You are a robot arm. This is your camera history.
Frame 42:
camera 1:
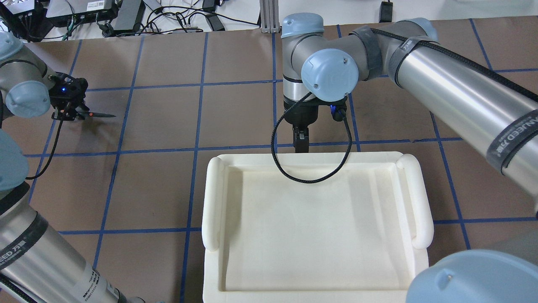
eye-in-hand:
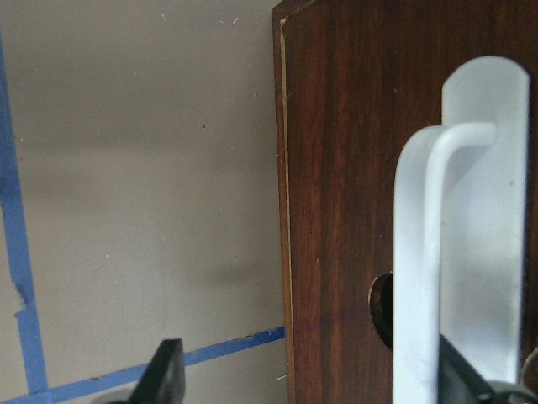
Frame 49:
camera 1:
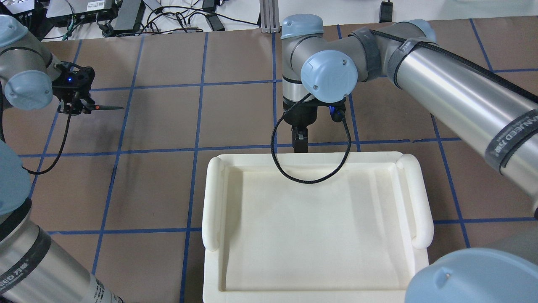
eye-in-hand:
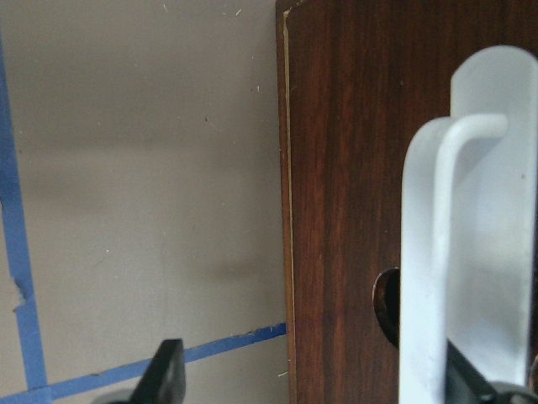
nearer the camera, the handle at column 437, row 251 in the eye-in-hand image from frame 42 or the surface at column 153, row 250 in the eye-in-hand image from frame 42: The handle at column 437, row 251 in the eye-in-hand image from frame 42
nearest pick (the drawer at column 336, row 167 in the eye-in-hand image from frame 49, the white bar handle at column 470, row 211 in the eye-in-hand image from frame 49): The white bar handle
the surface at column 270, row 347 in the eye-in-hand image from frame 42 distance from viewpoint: 29.0 cm
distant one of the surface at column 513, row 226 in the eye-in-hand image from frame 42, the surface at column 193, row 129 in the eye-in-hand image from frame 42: The surface at column 193, row 129 in the eye-in-hand image from frame 42
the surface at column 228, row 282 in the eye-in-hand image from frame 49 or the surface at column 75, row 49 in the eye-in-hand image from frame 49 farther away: The surface at column 228, row 282 in the eye-in-hand image from frame 49
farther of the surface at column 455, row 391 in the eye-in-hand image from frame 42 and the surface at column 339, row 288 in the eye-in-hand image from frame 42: The surface at column 339, row 288 in the eye-in-hand image from frame 42
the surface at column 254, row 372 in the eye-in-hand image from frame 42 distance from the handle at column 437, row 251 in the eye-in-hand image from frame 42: 21.2 cm
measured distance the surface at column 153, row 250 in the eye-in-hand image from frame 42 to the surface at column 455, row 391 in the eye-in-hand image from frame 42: 18.3 cm
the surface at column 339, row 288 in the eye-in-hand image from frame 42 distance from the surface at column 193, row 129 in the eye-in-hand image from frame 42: 13.3 cm
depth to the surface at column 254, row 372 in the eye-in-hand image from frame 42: 28.6 cm
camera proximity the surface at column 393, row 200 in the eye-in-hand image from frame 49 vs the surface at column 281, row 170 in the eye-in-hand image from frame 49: The surface at column 393, row 200 in the eye-in-hand image from frame 49
